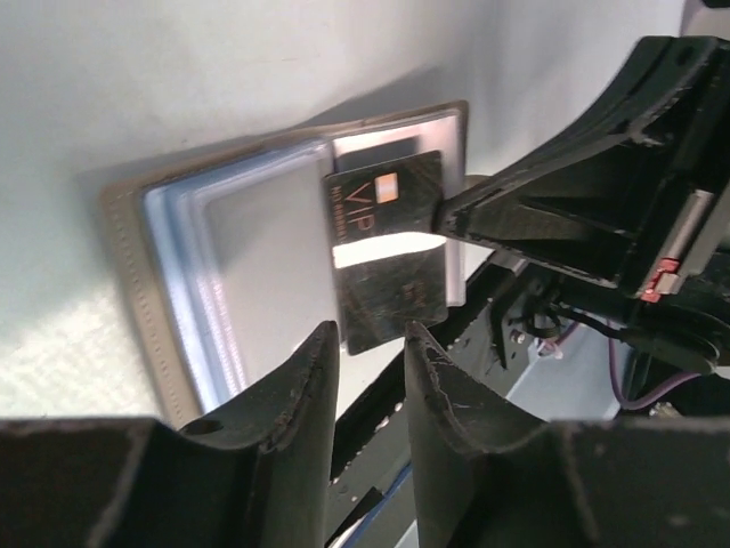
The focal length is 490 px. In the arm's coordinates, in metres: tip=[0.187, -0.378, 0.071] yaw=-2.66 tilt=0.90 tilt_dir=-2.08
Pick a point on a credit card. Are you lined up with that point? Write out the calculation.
Credit card: at (386, 246)
Spot straight below the gripper: (273, 284)
Gap right in the image ≈ 0.052 m
Gap up in the image ≈ 0.002 m
Image right, in the arm's axes = (cos(yaw), sin(yaw)) = (cos(-2.66), sin(-2.66)) = (-0.886, -0.463)
Image up, in the arm's axes = (-sin(yaw), cos(yaw)) = (0.463, -0.886)
Move = gap right × image right + gap up × image up = 0.052 × (-0.886, -0.463) + 0.002 × (0.463, -0.886) = (-0.045, -0.026) m
Target = tip + move = (0.187, -0.378) + (-0.045, -0.026) = (0.142, -0.404) m
Distance to move = √((-0.045)² + (-0.026)²) = 0.052 m
Lined up (within 0.02 m)? 0.052 ≥ 0.02, so no
